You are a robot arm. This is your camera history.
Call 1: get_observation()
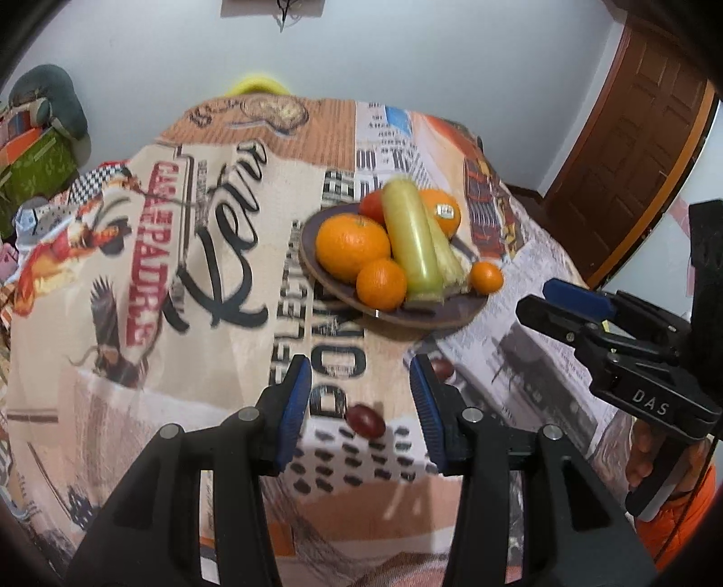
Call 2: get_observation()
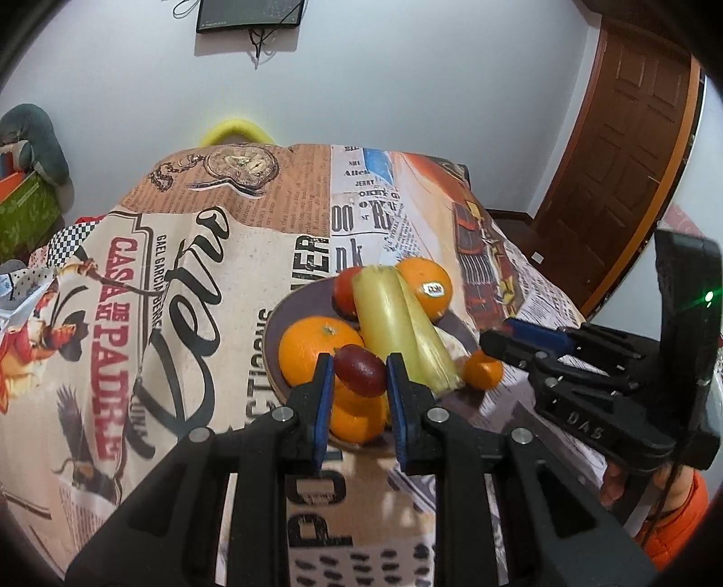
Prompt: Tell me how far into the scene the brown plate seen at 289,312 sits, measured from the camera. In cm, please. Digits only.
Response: 24

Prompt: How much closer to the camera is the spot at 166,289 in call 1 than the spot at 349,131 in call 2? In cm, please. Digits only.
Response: 92

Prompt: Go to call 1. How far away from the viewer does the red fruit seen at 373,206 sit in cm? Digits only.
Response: 29

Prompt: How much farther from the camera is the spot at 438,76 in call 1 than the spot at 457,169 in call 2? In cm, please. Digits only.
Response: 43

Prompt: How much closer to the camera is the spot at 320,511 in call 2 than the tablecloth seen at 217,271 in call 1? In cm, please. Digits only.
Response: 8

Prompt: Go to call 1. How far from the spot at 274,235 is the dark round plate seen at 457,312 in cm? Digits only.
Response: 19

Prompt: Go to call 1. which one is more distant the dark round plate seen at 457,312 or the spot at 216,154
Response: spot at 216,154

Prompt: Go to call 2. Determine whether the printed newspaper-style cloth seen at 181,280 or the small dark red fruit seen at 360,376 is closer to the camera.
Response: small dark red fruit

